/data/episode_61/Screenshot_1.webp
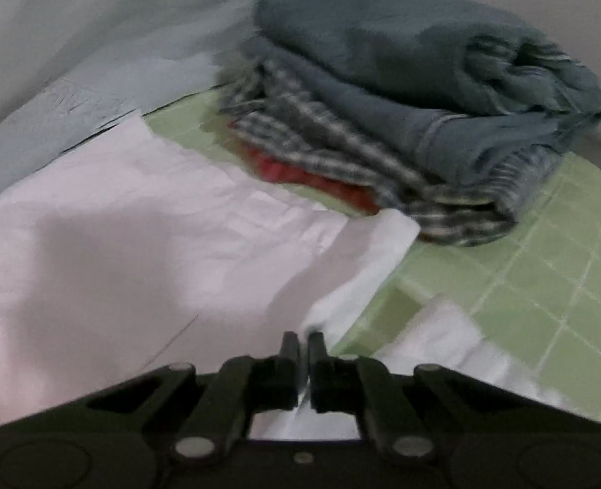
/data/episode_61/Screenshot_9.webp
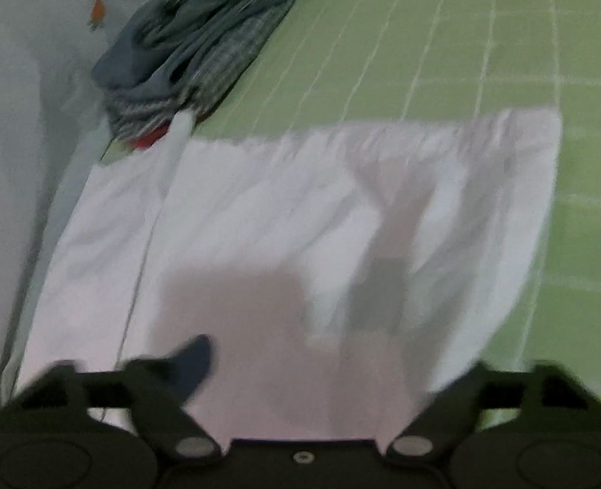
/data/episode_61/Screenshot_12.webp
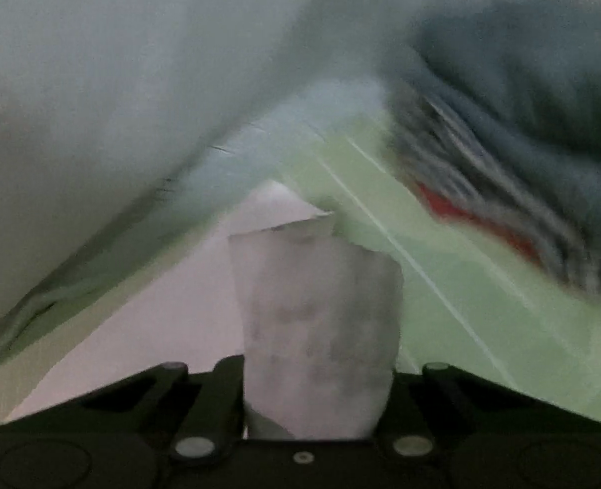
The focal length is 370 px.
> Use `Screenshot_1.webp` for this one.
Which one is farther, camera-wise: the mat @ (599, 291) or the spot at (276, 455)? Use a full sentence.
Between the mat @ (599, 291) and the spot at (276, 455), the one lying at greater depth is the mat @ (599, 291).
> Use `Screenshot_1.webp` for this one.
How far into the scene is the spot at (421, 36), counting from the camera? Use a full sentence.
The camera sees the spot at (421, 36) at a depth of 6.8 inches.
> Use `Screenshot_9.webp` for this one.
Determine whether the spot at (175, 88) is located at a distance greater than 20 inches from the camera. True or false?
false
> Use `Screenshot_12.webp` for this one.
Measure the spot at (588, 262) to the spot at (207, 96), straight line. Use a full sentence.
The real-world distance between the spot at (588, 262) and the spot at (207, 96) is approximately 11.5 inches.
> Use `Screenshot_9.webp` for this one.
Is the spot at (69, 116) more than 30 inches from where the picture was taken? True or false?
false
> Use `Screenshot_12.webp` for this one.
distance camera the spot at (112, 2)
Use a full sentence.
The depth of the spot at (112, 2) is 7.9 inches.
